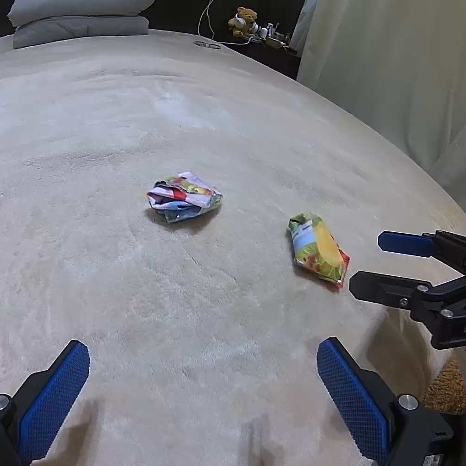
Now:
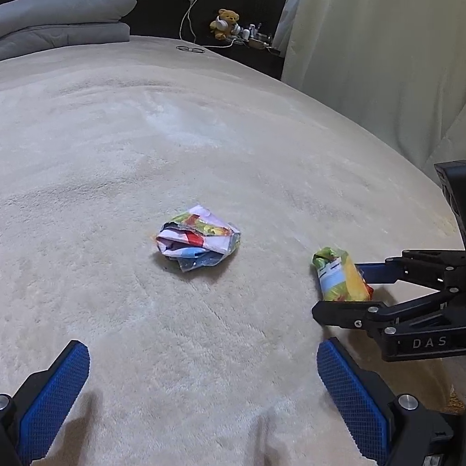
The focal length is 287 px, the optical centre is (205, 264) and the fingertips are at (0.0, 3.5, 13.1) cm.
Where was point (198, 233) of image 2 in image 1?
[182, 190]
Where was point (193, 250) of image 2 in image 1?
[177, 203]
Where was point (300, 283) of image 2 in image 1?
[274, 242]
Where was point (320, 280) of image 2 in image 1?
[293, 240]
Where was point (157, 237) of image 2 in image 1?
[148, 193]
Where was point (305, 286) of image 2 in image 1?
[279, 246]
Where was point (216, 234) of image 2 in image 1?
[198, 192]
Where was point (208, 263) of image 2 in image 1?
[189, 215]
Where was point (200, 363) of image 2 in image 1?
[174, 298]
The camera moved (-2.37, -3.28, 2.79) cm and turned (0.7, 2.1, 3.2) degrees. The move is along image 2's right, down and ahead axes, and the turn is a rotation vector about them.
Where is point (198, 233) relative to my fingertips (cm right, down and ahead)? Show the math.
Match in image 1: (182, 190)
Lens distortion: small
Corrected for the turn = (182, 190) rotated by (-0.7, -2.1, -3.2) degrees = (167, 195)
Disparity in y = 195 − 233 = -38 px
Pixels from centre = 195 − 264 = -69 px
Depth = (focal length × move down − pixels from centre × move ahead) / disparity = (287 × (-3.28) − (-69) × 2.79) / (-38) = (-941.36 − (-192.51)) / (-38) = -748.85 / (-38) = 19.7 cm
Right of the camera = (x − centre x) × depth / focal length = (198 − 205) × 19.7 / 287 = -0.5 cm
Down from the camera = (y − centre y) × depth / focal length = (233 − 264) × 19.7 / 287 = -2.1 cm
Offset = (right, down, depth) − fingertips = (-0.5, -2.1, 19.7) − (0.0, 3.5, 13.1) = (-0.5, -5.6, 6.6) cm
Is that point where the fingertips would close? no
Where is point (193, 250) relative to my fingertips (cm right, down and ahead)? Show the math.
Match in image 1: (177, 203)
Lens distortion: small
Corrected for the turn = (177, 203) rotated by (-0.7, -2.1, -3.2) degrees = (163, 208)
Disparity in y = 208 − 250 = -42 px
Pixels from centre = 208 − 264 = -56 px
Depth = (focal length × move down − pixels from centre × move ahead) / disparity = (287 × (-3.28) − (-56) × 2.79) / (-42) = (-941.36 − (-156.24)) / (-42) = -785.12 / (-42) = 18.7 cm
Right of the camera = (x − centre x) × depth / focal length = (193 − 205) × 18.7 / 287 = -0.8 cm
Down from the camera = (y − centre y) × depth / focal length = (250 − 264) × 18.7 / 287 = -0.9 cm
Offset = (right, down, depth) − fingertips = (-0.8, -0.9, 18.7) − (0.0, 3.5, 13.1) = (-0.8, -4.4, 5.6) cm
Is that point where the fingertips would close? no
